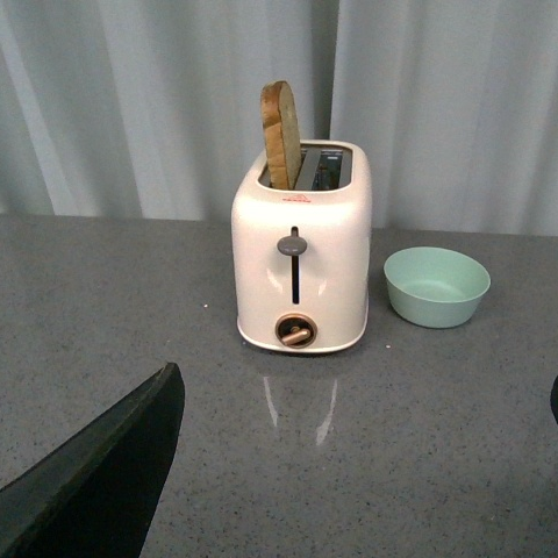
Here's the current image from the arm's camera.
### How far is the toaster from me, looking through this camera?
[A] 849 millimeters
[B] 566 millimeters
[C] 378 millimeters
C

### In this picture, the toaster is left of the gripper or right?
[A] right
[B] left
B

